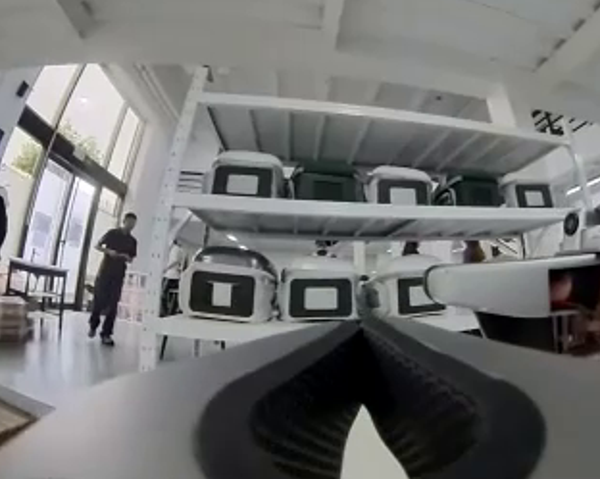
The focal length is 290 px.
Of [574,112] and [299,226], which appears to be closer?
[299,226]

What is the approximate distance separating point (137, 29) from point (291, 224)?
1.893m

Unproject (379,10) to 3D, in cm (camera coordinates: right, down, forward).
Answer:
(49.1, -149.5, 148.4)

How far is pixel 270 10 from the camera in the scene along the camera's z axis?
156.9 centimetres

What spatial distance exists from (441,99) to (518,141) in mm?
2414

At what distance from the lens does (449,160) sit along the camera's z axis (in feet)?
4.775

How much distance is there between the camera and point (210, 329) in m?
0.920

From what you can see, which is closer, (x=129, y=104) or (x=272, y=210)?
(x=272, y=210)

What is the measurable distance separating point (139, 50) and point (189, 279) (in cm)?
177.1

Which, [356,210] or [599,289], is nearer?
[599,289]

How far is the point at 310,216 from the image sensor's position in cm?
103.2

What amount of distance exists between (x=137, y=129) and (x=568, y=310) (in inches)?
239.59

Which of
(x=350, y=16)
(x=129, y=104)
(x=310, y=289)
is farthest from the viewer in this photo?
(x=129, y=104)

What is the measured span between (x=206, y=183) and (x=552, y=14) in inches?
97.29

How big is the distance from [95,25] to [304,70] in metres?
1.693

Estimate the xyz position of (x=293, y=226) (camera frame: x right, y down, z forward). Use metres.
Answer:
(-0.030, -0.058, 1.284)

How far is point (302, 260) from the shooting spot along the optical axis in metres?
1.053

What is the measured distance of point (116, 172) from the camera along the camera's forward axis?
4.531 metres

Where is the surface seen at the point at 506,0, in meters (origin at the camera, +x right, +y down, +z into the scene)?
(1.318, -1.516, 1.183)

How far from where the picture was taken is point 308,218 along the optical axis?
1.106 meters

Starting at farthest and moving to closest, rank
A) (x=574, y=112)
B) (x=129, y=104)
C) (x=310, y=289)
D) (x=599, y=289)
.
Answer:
(x=129, y=104) → (x=574, y=112) → (x=310, y=289) → (x=599, y=289)

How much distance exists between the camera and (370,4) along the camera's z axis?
1.449m

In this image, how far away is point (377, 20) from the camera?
1567 mm
